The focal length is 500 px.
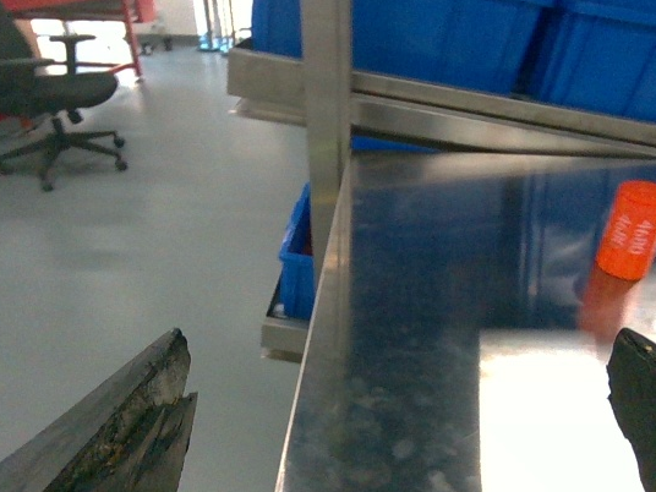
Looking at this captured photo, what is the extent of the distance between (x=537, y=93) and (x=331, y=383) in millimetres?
653

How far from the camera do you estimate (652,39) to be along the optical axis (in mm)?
691

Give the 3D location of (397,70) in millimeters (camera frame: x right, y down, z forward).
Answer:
(115, -296, 819)

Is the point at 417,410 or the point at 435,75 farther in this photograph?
the point at 435,75

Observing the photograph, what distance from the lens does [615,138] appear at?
0.739m

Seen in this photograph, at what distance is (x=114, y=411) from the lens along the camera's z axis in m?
0.076

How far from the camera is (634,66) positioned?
2.348 feet

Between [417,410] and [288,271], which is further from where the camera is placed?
[288,271]

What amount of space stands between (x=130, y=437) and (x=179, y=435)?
0.058ft

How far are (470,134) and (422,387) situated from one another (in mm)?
488

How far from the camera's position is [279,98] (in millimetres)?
764

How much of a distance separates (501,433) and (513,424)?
0.043 ft

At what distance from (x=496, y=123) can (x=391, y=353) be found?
47.9cm

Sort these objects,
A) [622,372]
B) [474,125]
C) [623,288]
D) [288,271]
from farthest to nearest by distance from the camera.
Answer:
[288,271]
[474,125]
[623,288]
[622,372]

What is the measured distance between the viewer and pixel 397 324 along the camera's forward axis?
412 millimetres

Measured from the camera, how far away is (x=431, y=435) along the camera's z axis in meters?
0.320

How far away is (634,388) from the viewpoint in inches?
3.57

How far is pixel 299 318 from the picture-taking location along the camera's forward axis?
1.075 m

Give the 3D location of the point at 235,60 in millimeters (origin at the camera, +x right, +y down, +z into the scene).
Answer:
(-139, -279, 745)

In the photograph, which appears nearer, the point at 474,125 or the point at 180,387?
the point at 180,387

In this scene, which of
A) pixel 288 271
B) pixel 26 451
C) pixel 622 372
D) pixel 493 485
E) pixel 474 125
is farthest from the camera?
pixel 288 271

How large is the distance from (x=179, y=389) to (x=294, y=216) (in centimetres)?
105.7

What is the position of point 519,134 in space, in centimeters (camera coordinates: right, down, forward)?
(28.7, -16.9, 72.4)
